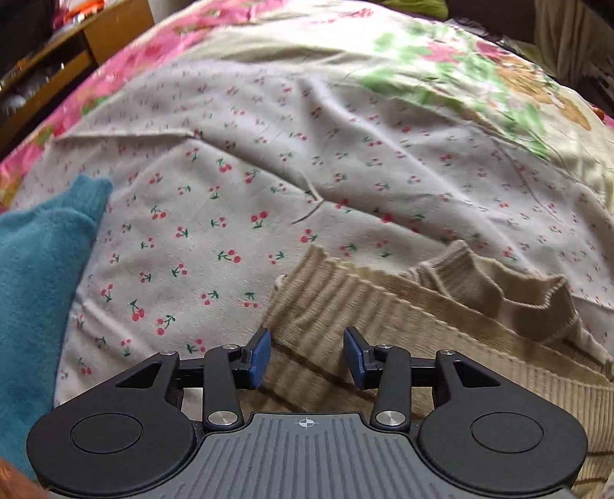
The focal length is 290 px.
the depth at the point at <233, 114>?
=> 28.1 cm
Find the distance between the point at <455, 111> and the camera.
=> 29.5 cm
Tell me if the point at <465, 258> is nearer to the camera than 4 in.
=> nope
